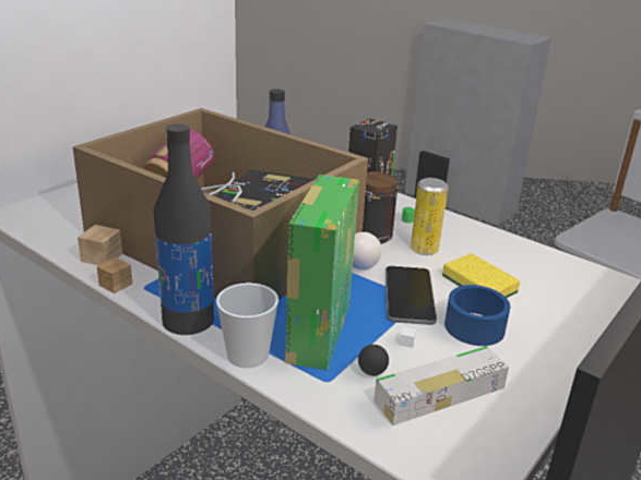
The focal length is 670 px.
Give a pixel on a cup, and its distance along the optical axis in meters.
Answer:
(247, 331), 0.874 meters

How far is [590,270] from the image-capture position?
118.8 cm

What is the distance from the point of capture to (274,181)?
117.3 cm

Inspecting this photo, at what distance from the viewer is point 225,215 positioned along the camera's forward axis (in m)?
0.970

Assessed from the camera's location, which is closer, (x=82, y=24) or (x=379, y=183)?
(x=379, y=183)

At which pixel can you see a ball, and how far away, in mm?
[366,251], 1113 mm

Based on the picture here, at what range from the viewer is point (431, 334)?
3.278ft

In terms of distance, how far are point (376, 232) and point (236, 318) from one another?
16.78 inches

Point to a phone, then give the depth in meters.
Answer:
(410, 296), 1.072 meters

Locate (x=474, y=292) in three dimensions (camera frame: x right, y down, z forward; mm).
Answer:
(240, 83, 1033)

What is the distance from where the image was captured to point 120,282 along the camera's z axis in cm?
106.2

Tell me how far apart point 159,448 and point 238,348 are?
1180mm

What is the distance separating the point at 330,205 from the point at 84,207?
0.528 metres

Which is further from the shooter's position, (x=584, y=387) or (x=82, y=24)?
(x=82, y=24)

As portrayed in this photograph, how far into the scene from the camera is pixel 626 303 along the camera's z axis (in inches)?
25.05

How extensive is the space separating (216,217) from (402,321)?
0.320 m

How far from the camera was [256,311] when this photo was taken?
0.942 metres

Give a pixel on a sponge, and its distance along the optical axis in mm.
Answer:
(479, 275), 1105 mm

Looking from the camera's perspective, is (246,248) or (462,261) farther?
(462,261)

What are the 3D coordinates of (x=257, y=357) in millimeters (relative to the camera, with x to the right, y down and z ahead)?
(-85, 158, 908)

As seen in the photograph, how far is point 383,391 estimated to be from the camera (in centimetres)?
83.5
